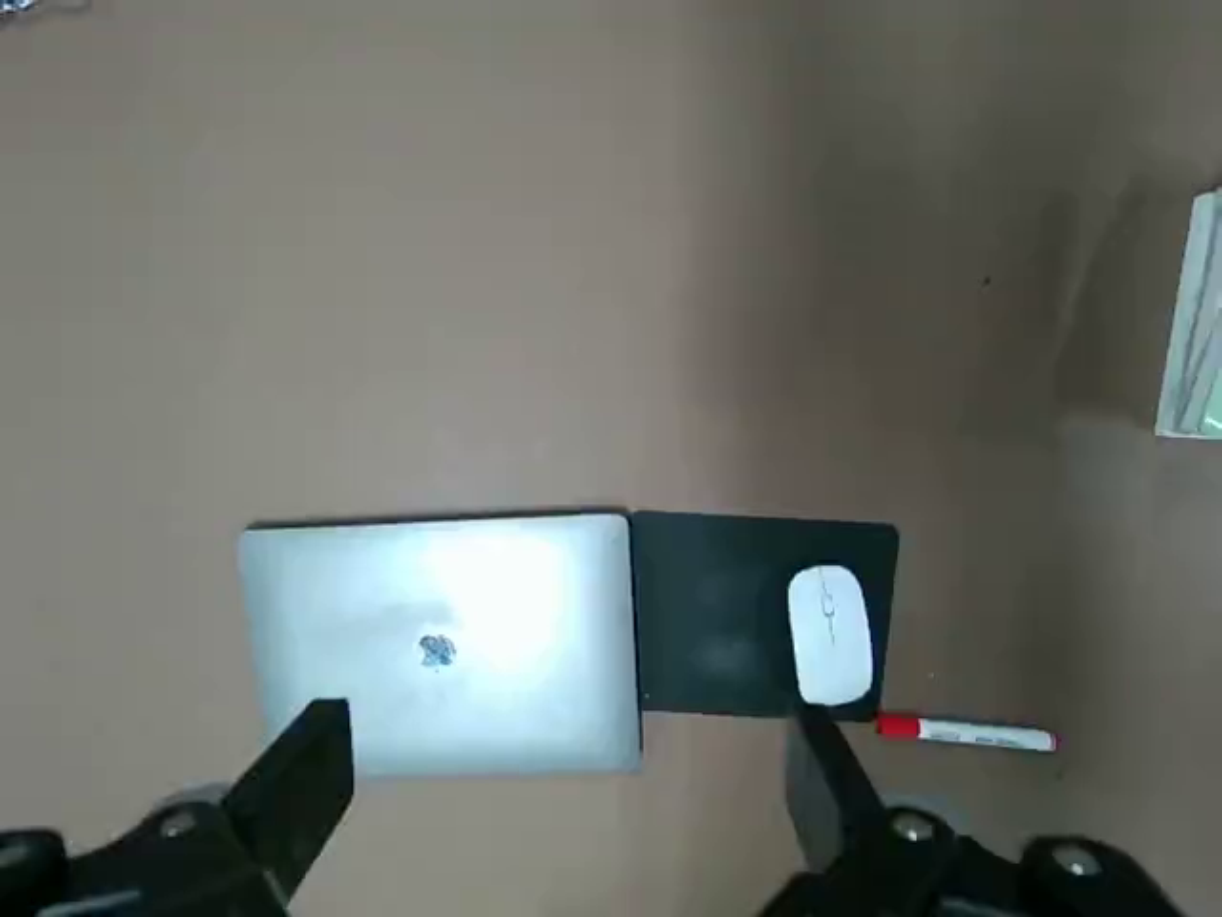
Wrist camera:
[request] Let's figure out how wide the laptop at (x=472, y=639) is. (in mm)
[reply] The width of the laptop at (x=472, y=639) is 208 millimeters.
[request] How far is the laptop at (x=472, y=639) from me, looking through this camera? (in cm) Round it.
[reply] Measured from the camera, the laptop at (x=472, y=639) is 58 centimeters away.
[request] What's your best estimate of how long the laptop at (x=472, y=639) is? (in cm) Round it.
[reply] Lengthwise, the laptop at (x=472, y=639) comes in at around 30 centimeters.
